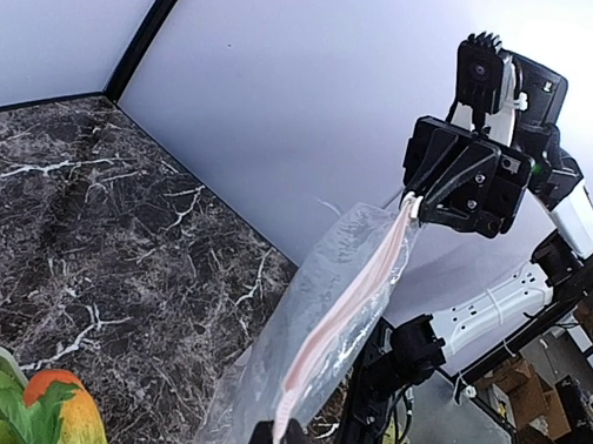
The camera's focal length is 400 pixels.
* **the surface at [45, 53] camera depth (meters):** 0.541
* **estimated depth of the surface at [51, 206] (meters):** 0.458
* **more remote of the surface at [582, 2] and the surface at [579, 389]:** surface at [579, 389]
